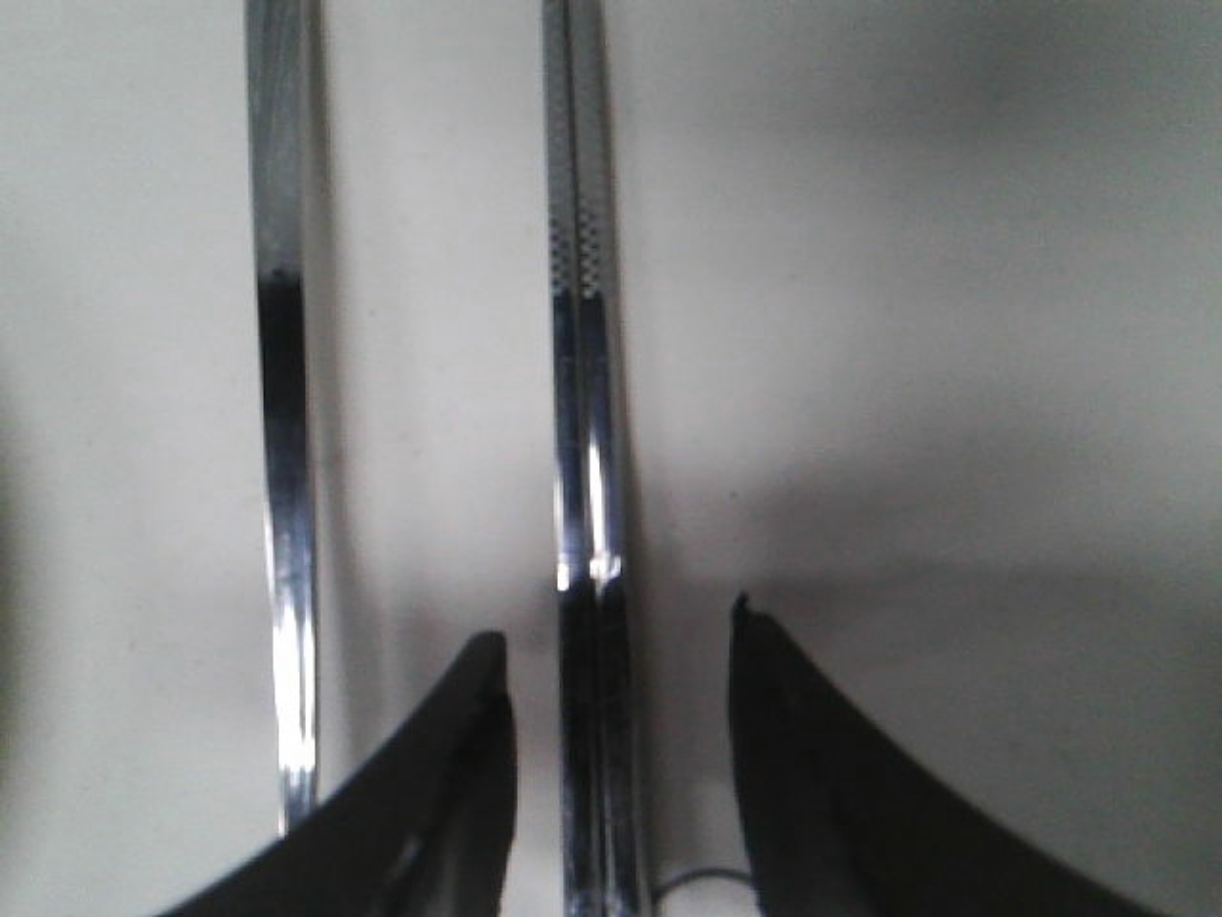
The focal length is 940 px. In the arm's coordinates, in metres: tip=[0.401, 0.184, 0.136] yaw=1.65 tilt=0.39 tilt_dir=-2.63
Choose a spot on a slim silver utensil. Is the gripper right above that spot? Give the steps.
Slim silver utensil: pixel (596, 679)
Going straight down, the gripper lands at: (648, 659)
Error right in the image ≈ -0.007 m
Error up in the image ≈ -0.002 m
Image right, in the arm's axes = (cos(yaw), sin(yaw)) = (cos(1.65), sin(1.65)) = (-0.079, 0.997)
Image up, in the arm's axes = (-sin(yaw), cos(yaw)) = (-0.997, -0.079)
Move = error right * image right + error up * image up = -0.007 * (-0.079, 0.997) + (-0.002) * (-0.997, -0.079) = (0.003, -0.007) m
Goal = tip + move = (0.401, 0.184) + (0.003, -0.007) = (0.404, 0.177) m
Length of the move = sqrt(0.003^2 + (-0.007)^2) = 0.008 m
Lined up (within 0.02 m)? 0.008 < 0.02, so yes
